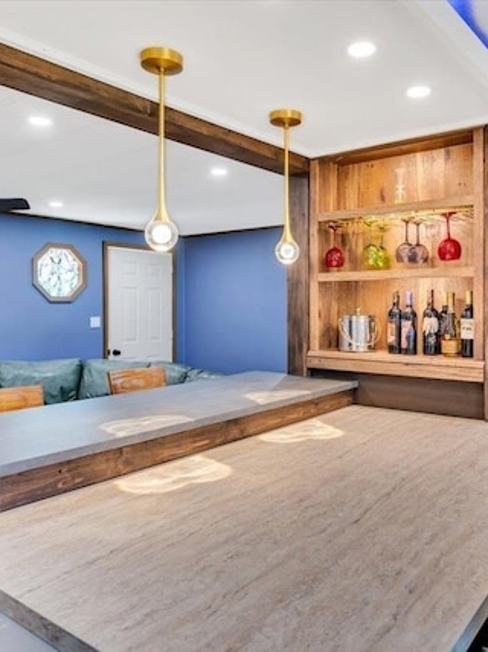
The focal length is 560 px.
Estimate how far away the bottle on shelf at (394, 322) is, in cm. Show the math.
Edges: (394, 291), (393, 353)
Actual size ≈ 31.2 cm
Size in pixels = √((394 − 393)² + (353 − 291)²) = 62 px
Distance from the camera = focal length × actual size ÷ size in pixels = 560 × 31.2 ÷ 62 = 281.8 cm
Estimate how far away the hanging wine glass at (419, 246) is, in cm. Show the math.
Edges: (415, 222), (425, 263)
Actual size ≈ 21.0 cm
Size in pixels = √((425 − 415)² + (263 − 222)²) = 42 px
Distance from the camera = focal length × actual size ÷ size in pixels = 560 × 21.0 ÷ 42 = 280.0 cm
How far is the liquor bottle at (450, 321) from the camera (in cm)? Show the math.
Edges: (448, 293), (450, 356)
Actual size ≈ 30.8 cm
Size in pixels = √((450 − 448)² + (356 − 293)²) = 63 px
Distance from the camera = focal length × actual size ÷ size in pixels = 560 × 30.8 ÷ 63 = 273.8 cm
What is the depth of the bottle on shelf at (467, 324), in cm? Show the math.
Edges: (466, 292), (468, 358)
Actual size ≈ 30.4 cm
Size in pixels = √((468 − 466)² + (358 − 292)²) = 66 px
Distance from the camera = focal length × actual size ÷ size in pixels = 560 × 30.4 ÷ 66 = 257.9 cm
